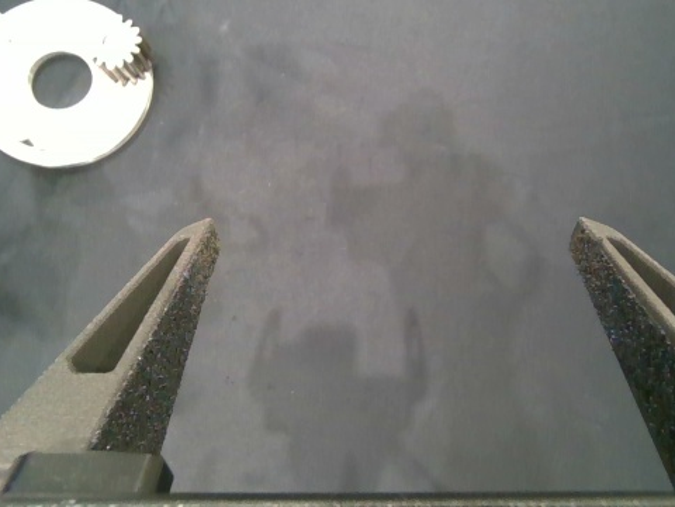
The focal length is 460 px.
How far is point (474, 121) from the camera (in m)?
0.380
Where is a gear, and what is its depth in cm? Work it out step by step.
Pixel: (123, 58)
Endpoints: (104, 72), (143, 40)
Size in the image = √((143 − 104)² + (72 − 40)²) = 50 px
True size ≈ 3.8 cm
Depth = focal length × true size / size in the image = 460 × 3.8 / 50 = 35.0 cm
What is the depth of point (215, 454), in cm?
33.6
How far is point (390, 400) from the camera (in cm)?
34.8
